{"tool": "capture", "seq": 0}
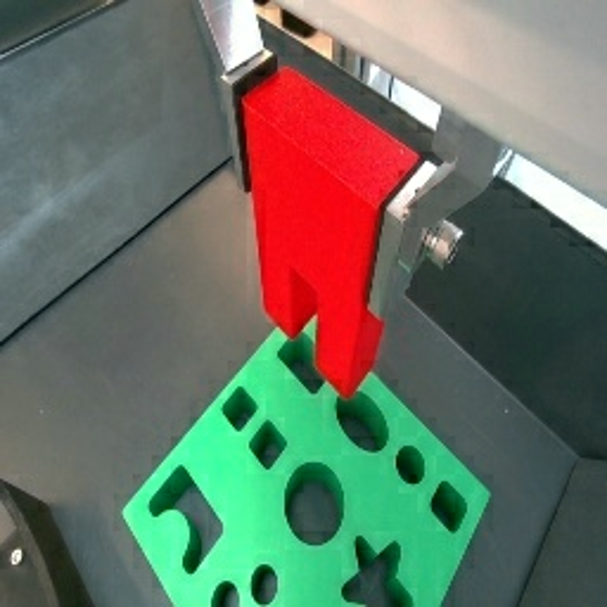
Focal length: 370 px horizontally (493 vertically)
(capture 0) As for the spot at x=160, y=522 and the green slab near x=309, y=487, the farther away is the green slab near x=309, y=487.
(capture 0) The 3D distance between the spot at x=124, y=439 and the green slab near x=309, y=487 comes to 198 millimetres.
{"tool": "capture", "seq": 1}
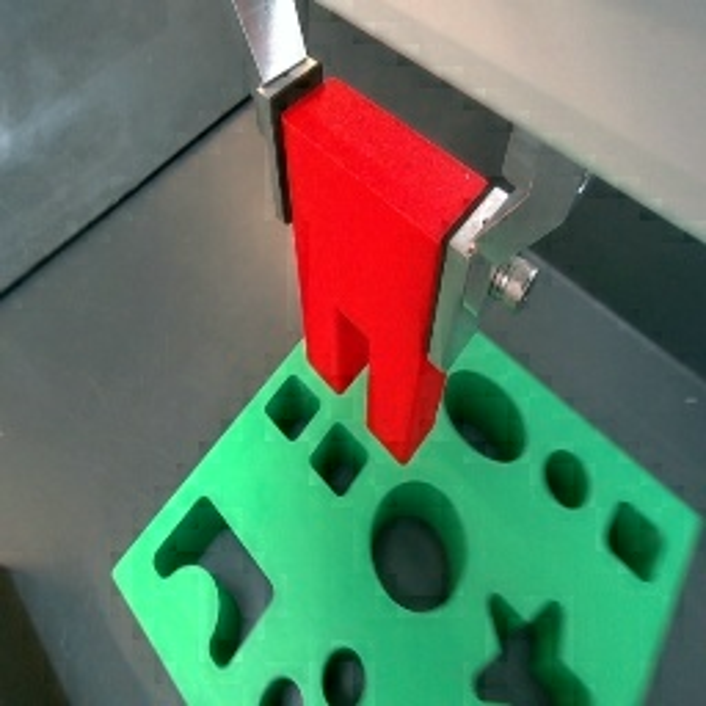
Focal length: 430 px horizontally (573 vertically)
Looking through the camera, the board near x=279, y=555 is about 229 millimetres away.
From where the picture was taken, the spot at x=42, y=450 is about 311 millimetres away.
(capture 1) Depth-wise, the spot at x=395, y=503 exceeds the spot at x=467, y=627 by 49 millimetres.
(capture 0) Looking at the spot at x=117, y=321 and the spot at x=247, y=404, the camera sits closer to the spot at x=247, y=404.
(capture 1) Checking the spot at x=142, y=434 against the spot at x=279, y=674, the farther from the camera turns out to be the spot at x=142, y=434.
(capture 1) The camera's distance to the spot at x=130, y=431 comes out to 315 millimetres.
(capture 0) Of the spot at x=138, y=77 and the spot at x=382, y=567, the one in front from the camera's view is the spot at x=382, y=567.
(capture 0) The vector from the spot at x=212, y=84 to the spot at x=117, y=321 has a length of 301 millimetres.
